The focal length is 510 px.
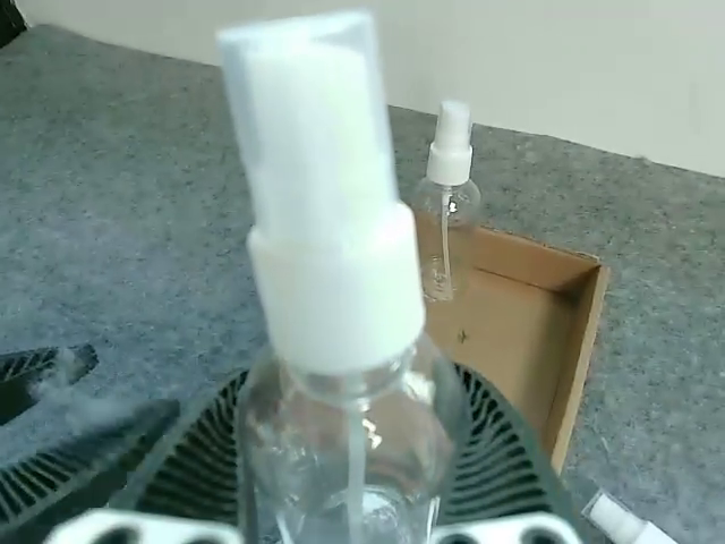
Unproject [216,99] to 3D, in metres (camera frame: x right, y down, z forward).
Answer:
(-0.157, -0.171, 0.506)

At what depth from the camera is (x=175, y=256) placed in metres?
0.39

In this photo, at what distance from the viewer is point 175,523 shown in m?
0.07

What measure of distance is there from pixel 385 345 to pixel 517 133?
403 mm

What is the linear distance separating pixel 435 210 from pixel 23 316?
12.11 inches

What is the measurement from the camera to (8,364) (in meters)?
0.18

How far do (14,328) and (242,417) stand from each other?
353 millimetres

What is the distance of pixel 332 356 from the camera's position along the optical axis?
8.7 cm

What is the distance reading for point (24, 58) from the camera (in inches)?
22.80

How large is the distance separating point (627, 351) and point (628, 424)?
47mm

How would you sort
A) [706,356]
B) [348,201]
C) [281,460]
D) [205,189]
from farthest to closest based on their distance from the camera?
[205,189]
[706,356]
[281,460]
[348,201]

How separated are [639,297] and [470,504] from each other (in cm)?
30.6

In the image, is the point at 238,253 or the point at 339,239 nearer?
the point at 339,239

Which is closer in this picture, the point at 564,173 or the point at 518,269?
the point at 518,269

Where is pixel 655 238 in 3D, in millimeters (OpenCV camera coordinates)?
(202, -25, 371)

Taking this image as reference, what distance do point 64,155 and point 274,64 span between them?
0.49m

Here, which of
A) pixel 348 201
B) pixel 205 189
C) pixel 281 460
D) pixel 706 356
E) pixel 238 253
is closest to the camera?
pixel 348 201

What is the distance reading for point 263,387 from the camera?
10.2cm

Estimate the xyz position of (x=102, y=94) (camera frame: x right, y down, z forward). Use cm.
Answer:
(-27.9, -18.2, 52.4)

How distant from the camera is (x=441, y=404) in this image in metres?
0.10

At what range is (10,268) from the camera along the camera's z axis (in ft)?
1.31

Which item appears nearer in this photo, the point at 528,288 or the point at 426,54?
the point at 528,288

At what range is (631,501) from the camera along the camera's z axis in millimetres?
273
